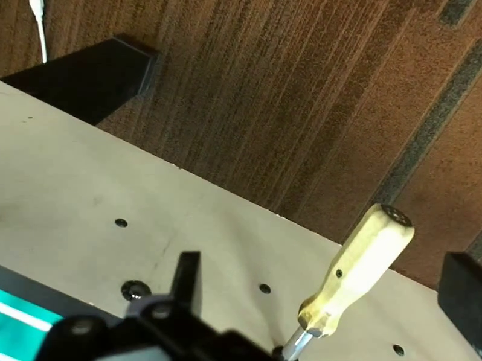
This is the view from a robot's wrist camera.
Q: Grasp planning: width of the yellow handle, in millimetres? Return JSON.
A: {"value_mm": 35}
